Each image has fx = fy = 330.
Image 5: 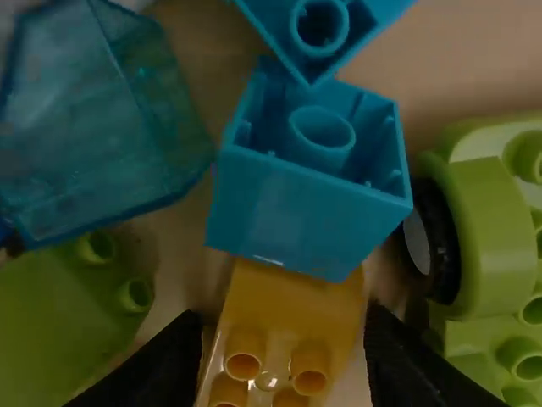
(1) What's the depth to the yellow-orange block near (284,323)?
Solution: around 8.2cm
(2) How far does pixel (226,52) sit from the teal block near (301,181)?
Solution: around 4.2cm
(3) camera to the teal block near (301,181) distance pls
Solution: around 5.3cm
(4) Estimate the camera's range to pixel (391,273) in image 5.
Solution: around 9.6cm
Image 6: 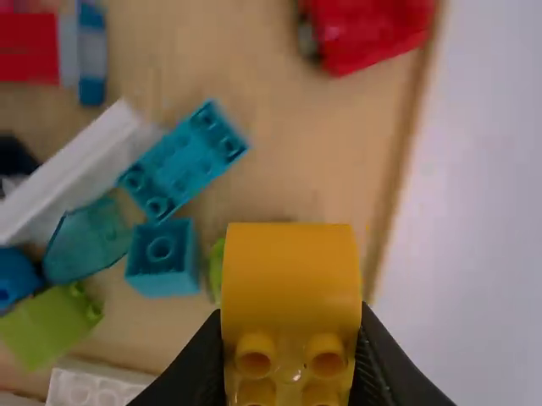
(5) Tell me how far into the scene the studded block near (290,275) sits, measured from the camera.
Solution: around 7.7cm
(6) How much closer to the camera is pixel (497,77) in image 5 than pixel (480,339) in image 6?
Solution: 14.3cm
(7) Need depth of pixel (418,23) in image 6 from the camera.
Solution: around 15.8cm
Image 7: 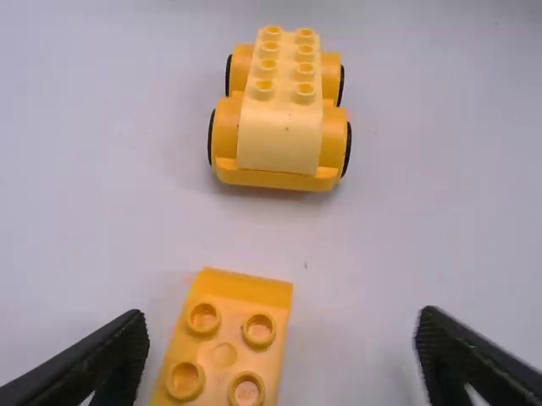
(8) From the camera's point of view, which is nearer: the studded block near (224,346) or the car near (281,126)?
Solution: the studded block
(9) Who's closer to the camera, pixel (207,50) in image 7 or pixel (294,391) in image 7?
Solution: pixel (294,391) in image 7
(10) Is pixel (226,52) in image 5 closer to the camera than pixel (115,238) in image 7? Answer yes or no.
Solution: yes
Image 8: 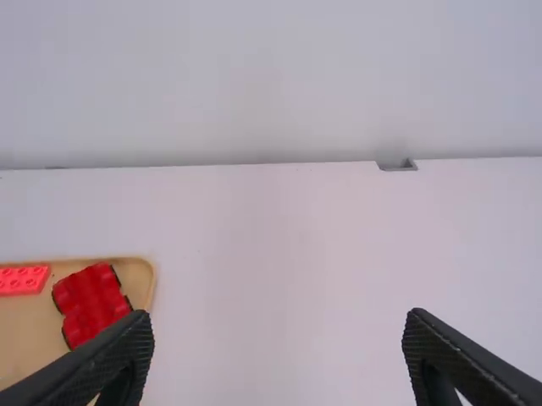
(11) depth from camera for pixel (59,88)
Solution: around 47.3cm
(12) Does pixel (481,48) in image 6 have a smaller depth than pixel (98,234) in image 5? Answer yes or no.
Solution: no
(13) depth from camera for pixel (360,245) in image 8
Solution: around 42.7cm
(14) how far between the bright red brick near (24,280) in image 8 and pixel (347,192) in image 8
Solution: around 42.5cm
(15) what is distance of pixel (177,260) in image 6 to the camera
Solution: around 16.8cm
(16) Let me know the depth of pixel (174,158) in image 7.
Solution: around 16.3cm
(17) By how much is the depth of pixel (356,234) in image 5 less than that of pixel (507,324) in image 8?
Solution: 28.7cm
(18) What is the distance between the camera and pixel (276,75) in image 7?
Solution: around 14.1cm
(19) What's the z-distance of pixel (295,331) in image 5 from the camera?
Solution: around 8.2cm
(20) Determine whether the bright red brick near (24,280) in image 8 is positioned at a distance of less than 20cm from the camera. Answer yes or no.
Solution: no
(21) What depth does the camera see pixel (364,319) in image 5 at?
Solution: around 9.8cm
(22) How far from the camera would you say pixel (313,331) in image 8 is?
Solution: around 33.9cm
